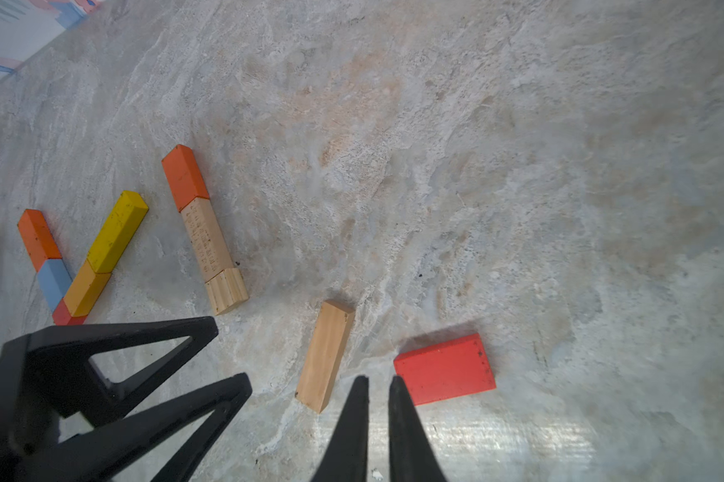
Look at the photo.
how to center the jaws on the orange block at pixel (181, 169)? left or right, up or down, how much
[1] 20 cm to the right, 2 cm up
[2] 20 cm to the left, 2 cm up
2

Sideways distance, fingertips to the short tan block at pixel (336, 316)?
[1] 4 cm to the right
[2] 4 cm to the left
2

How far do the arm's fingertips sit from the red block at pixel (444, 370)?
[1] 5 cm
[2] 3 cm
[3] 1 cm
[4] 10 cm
4

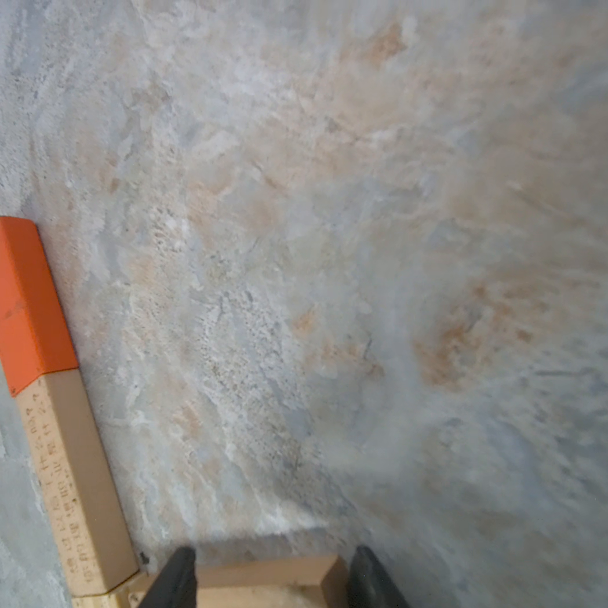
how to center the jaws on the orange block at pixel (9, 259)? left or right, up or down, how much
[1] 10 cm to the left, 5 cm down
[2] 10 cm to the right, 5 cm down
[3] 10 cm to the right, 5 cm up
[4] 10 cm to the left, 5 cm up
4

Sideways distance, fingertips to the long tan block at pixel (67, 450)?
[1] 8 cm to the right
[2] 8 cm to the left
2

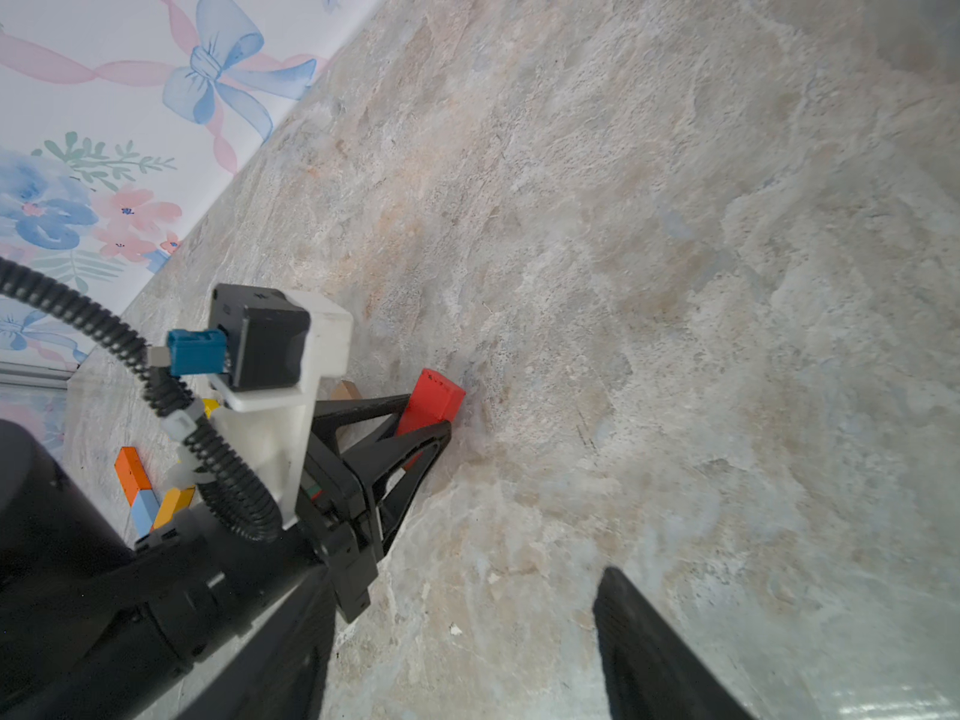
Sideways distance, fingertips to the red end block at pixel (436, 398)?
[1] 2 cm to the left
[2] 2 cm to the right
1

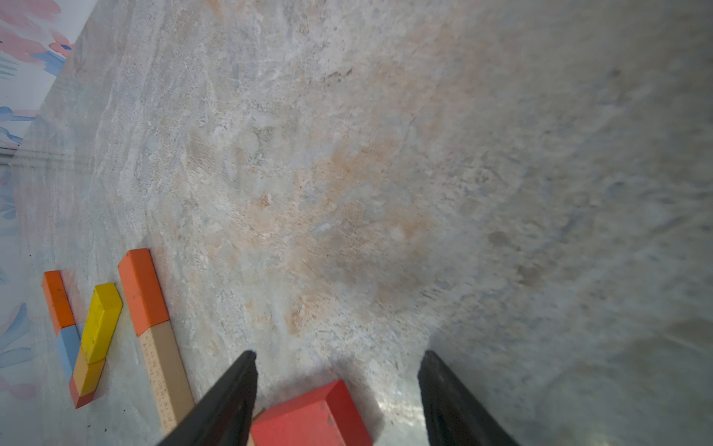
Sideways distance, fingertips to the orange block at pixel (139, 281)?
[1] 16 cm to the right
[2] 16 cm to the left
2

